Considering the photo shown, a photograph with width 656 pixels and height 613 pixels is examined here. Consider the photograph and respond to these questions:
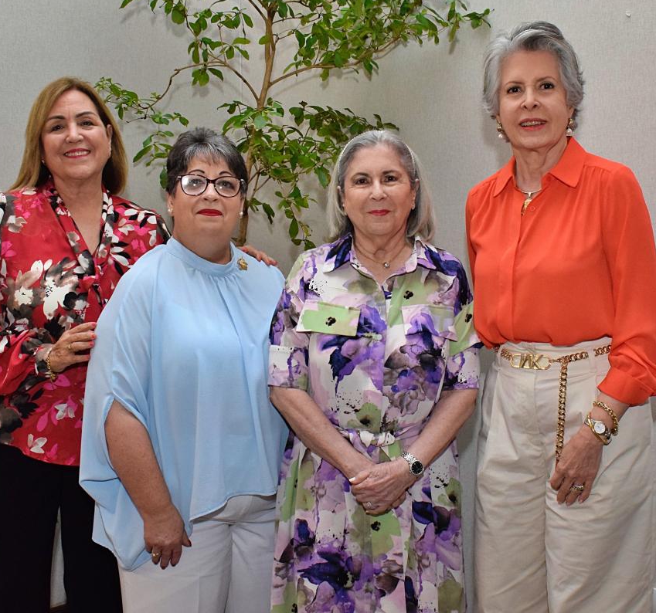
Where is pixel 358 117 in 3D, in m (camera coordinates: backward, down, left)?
(-2.88, -0.74, -0.12)

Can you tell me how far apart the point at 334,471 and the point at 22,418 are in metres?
0.82

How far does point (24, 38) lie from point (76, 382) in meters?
1.35

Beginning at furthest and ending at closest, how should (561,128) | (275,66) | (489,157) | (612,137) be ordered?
(275,66)
(489,157)
(612,137)
(561,128)

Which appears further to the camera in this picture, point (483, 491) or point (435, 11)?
point (435, 11)

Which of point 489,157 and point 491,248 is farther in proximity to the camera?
point 489,157

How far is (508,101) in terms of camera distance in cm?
168

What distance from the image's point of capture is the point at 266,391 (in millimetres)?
1805

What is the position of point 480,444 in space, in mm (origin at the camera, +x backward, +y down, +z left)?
(-1819, 339, -374)

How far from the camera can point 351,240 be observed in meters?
1.85

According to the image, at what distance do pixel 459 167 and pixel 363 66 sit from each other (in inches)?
20.9

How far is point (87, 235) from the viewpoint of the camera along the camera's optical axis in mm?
1998

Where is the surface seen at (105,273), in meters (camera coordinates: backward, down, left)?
(-1.94, -0.09, 0.59)

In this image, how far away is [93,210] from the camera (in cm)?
204

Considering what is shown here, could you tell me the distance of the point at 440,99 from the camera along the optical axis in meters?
2.86

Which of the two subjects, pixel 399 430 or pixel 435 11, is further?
pixel 435 11

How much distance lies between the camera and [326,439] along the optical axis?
171 centimetres

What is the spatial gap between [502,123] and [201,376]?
92 cm

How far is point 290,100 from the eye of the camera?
3349mm

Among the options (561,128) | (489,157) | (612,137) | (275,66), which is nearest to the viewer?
(561,128)

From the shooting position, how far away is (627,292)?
5.14 ft

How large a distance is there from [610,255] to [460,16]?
55.4 inches

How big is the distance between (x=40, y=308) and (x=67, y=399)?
0.25 meters
